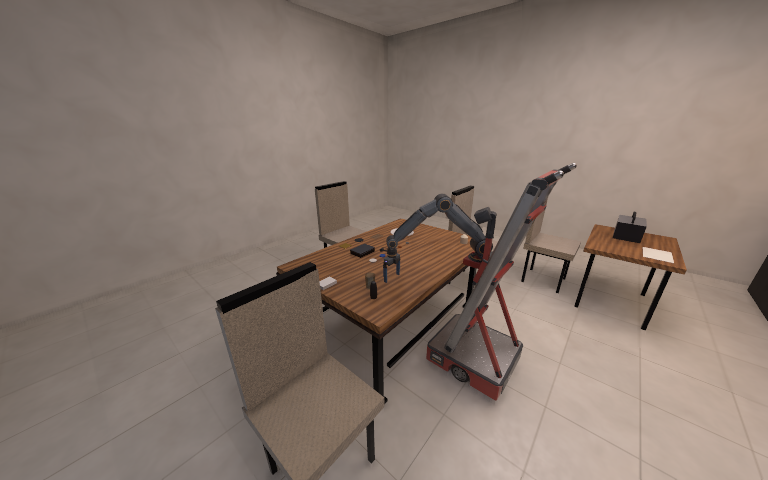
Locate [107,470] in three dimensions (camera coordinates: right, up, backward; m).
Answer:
(-1.573, -1.311, -1.552)

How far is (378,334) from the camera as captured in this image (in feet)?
5.050

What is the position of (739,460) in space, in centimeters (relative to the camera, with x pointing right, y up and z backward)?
(206.0, -127.8, -158.1)

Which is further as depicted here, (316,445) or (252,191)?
(252,191)

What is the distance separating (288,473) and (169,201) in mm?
3561

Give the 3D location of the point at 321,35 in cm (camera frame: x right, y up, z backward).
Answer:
(-100.2, 327.8, -437.3)

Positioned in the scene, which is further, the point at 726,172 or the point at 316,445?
the point at 726,172

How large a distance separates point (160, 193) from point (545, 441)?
445.0 centimetres

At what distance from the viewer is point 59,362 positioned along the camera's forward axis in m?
2.270

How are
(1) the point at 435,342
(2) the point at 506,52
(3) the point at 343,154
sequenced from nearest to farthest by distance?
1. (1) the point at 435,342
2. (2) the point at 506,52
3. (3) the point at 343,154

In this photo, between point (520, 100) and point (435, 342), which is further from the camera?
point (520, 100)

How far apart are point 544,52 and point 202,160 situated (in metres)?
4.959

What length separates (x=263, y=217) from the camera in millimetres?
4390

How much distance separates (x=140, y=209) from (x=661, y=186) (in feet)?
21.249

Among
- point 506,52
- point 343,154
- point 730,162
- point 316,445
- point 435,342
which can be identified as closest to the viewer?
point 316,445

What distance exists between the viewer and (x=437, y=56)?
489.2cm

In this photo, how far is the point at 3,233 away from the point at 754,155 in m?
7.645

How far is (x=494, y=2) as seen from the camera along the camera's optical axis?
3.953 metres

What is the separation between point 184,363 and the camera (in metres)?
2.254

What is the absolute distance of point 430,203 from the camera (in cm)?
174.7

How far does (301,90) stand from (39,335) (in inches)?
165.39

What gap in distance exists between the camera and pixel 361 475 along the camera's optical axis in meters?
1.523

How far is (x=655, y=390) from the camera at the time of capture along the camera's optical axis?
2.001 meters
